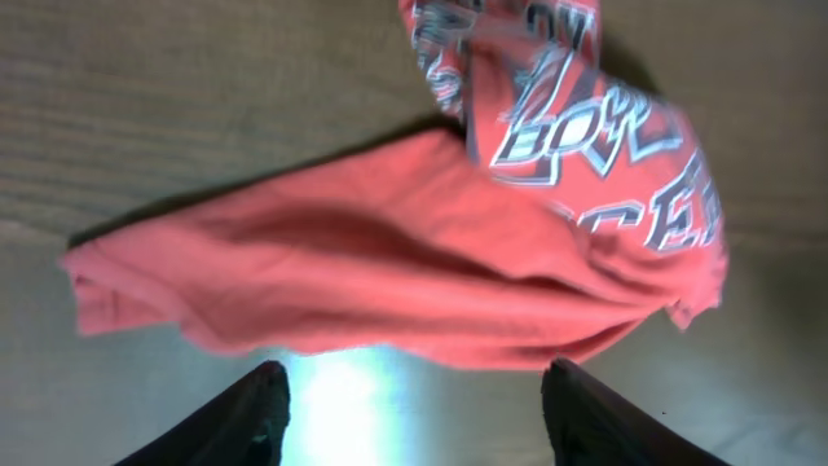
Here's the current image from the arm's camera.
(1) State the distance between the gripper fingertips and the cloth at 493,263. In cm, please. Number only.
Solution: 19
